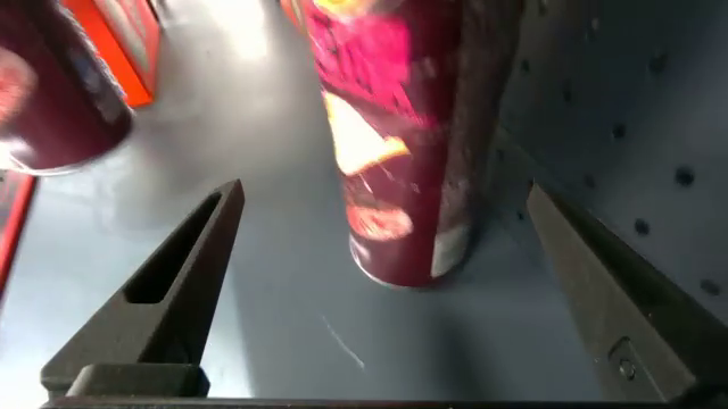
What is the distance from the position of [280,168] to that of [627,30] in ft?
0.732

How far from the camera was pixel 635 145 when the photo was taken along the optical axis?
121 millimetres

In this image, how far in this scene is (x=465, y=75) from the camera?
0.109 m

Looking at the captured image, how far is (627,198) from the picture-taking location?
0.428 ft

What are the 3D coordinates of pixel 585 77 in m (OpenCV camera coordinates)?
(0.077, -0.044, 0.130)

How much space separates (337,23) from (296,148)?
0.200 m

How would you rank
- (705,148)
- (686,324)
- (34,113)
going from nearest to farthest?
(686,324), (705,148), (34,113)

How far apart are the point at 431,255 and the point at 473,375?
0.062 metres

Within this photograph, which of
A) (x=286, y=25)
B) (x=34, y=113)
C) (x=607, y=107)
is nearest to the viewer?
(x=607, y=107)

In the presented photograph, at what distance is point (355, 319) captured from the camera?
0.663 ft

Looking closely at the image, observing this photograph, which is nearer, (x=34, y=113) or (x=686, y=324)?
(x=686, y=324)

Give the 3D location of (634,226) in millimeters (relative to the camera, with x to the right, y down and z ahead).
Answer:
(96, 8, 132)

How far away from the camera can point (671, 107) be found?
4.17 inches

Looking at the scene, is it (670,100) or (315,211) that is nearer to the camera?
(670,100)

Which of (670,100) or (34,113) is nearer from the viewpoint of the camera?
(670,100)

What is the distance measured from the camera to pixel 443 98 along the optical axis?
112 mm

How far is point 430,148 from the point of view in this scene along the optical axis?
0.126 meters

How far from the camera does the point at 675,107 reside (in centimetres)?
10.5

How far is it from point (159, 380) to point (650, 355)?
0.289 feet

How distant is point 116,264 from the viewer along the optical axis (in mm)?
236

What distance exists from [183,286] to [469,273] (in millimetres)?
168

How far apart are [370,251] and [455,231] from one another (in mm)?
43

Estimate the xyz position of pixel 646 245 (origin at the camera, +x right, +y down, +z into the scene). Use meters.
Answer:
(0.098, 0.015, 0.129)
